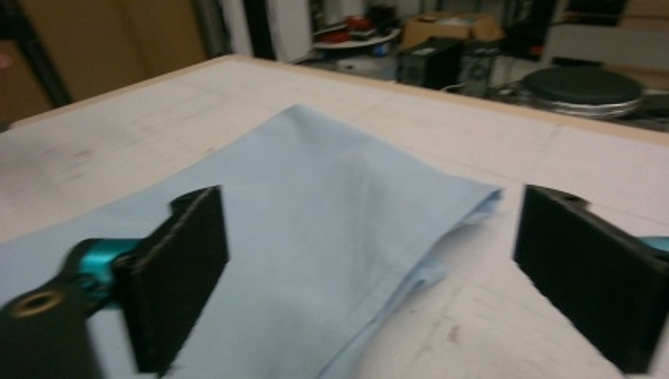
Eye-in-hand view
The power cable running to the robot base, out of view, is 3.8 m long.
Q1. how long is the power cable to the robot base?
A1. The power cable is 3.8 m long.

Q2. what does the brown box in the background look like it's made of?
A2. Cardboard, by the look of it.

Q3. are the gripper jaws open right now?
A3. Yes, they're apart.

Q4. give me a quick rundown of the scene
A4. A light blue cloth is lying on a pale tabletop, with part of it folded over. Dark gripper jaws with teal parts show at the left and right edges. Behind the table there's a blurry, cluttered area with a round dark stool seat and some boxes.

Q5. what depth is point (396, 343) at
I need it in meters.
A5. Point (396, 343) lies at roughly 0.184m from the camera.

